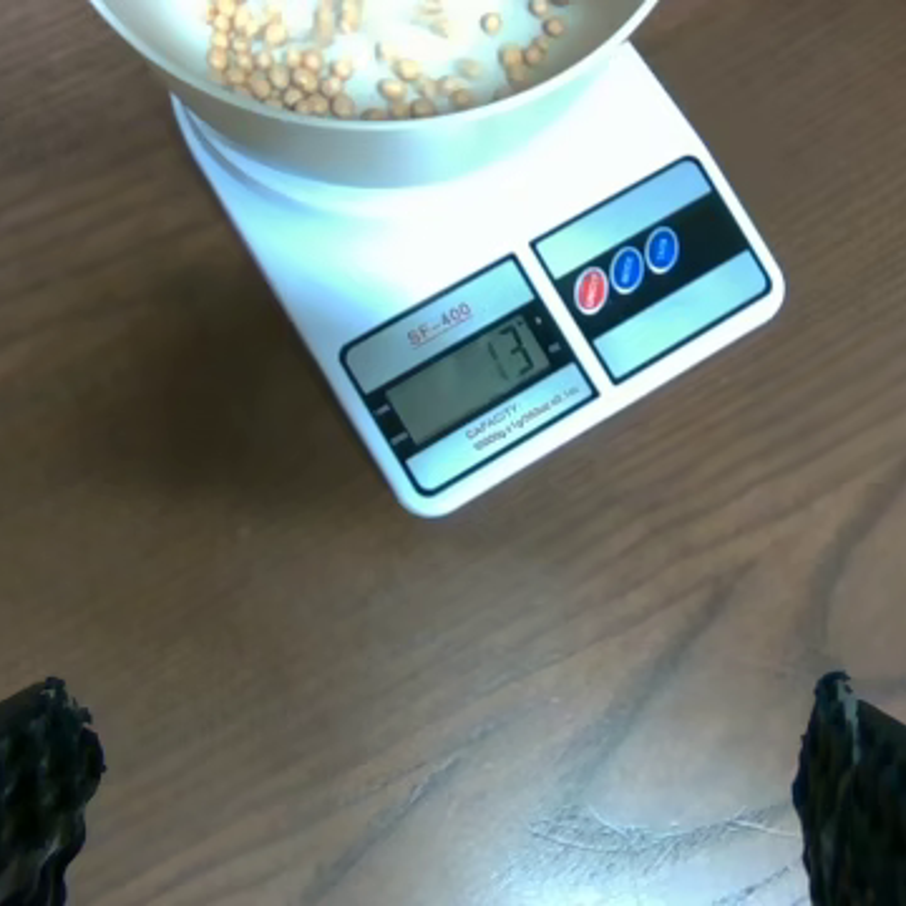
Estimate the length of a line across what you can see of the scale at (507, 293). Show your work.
Actual size ≈ 15.0 cm
Edge pixels: (293, 320), (668, 99)
Apparent size = √((668 − 293)² + (320 − 99)²) = 435 px
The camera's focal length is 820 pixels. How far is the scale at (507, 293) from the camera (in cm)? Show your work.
Distance = focal length × actual size ÷ apparent size = 820 × 15.0 ÷ 435 = 28.3 cm
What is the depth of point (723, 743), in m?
0.260
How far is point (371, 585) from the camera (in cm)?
26.6
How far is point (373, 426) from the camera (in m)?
0.259
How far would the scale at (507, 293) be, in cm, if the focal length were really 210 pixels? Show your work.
Distance = focal length × actual size ÷ apparent size = 210 × 15.0 ÷ 435 = 7.2 cm
